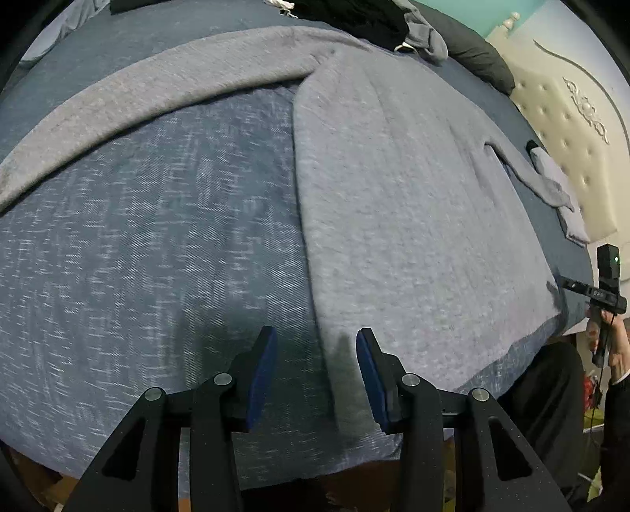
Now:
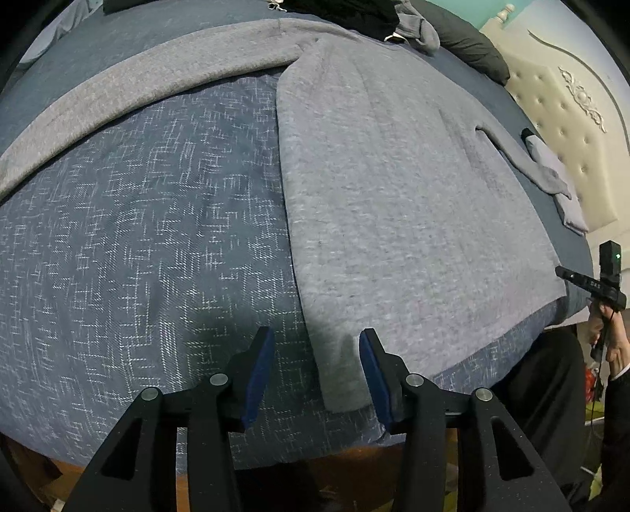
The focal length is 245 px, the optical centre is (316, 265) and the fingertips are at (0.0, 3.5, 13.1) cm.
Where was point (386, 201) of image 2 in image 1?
[399, 225]
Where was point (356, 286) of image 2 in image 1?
[366, 315]
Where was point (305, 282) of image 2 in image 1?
[321, 313]
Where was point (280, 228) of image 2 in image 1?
[302, 255]
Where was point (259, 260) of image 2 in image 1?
[283, 289]
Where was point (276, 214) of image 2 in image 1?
[298, 240]
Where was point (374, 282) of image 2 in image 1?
[382, 311]
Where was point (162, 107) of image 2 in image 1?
[175, 119]
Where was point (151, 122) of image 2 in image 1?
[163, 135]
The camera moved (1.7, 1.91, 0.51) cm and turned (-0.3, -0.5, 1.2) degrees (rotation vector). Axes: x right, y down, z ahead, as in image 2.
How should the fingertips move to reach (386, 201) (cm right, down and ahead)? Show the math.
In image 1: (399, 225)
Lens distortion: too large to triangulate
Depth by eye ≈ 21.4 cm
Right of the camera ≈ 6.4 cm
Down from the camera ≈ -6.0 cm
Offset = (right, down, depth) - fingertips = (6.4, -6.0, 21.4) - (0.0, 3.5, 13.1) = (6.4, -9.5, 8.3) cm
Between the fingers? no
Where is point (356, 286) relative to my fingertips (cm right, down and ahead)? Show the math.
In image 1: (366, 315)
Lens distortion: small
With the camera's turn undone = (366, 315) rotated by (0.3, 0.5, -1.2) degrees = (369, 313)
Parallax in y = 313 - 286 = 27 px
Pixels from centre = 313 - 265 = 48 px
Depth = (focal length × move down - pixels from centre × move ahead) / parallax = (245 × 1.91 - 48 × 0.51) / 27 = (467.95 - 24.48) / 27 = 443.47 / 27 = 16.4 cm
Right of the camera = (x - centre x) × depth / focal length = (356 - 316) × 16.4 / 245 = 2.7 cm
Down from the camera = (y - centre y) × depth / focal length = (286 - 265) × 16.4 / 245 = 1.4 cm
Offset = (right, down, depth) - fingertips = (2.7, 1.4, 16.4) - (0.0, 3.5, 13.1) = (2.7, -2.1, 3.3) cm
Between the fingers? no
